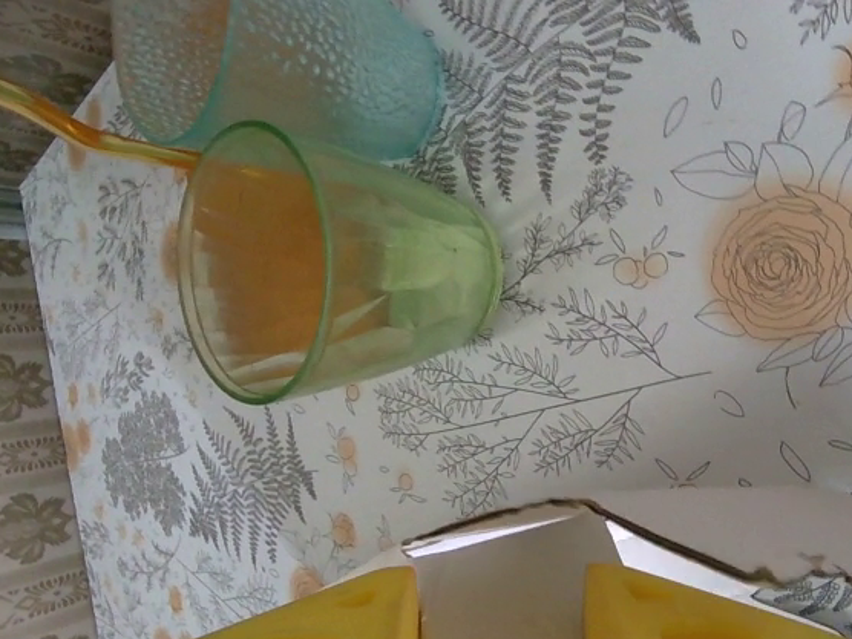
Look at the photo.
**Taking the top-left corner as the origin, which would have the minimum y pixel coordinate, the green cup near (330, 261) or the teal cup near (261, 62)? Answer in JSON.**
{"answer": "the teal cup"}

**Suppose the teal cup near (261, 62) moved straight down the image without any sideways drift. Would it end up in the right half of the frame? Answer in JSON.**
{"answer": "no"}

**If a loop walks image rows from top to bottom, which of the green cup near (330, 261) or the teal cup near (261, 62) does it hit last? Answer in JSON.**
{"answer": "the green cup"}

